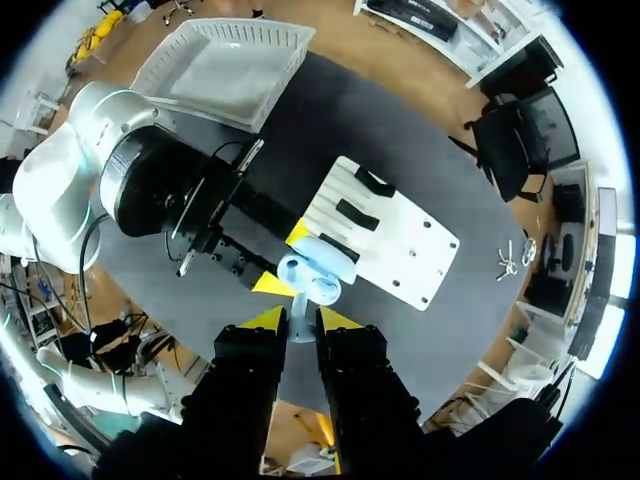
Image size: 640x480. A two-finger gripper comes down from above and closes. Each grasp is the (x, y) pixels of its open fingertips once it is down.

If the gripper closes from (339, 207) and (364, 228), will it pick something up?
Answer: No

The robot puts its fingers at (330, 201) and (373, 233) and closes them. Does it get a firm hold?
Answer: Yes

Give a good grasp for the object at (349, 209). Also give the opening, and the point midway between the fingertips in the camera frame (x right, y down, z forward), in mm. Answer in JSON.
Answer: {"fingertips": [[347, 227], [360, 204]], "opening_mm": 42, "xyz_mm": [73, -28, 332]}

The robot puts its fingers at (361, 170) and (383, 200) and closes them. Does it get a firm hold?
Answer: No

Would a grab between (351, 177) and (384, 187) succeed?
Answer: No

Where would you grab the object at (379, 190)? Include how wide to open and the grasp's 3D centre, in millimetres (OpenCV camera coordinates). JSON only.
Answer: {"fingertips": [[365, 196], [377, 174]], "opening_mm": 43, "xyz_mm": [104, -79, 331]}

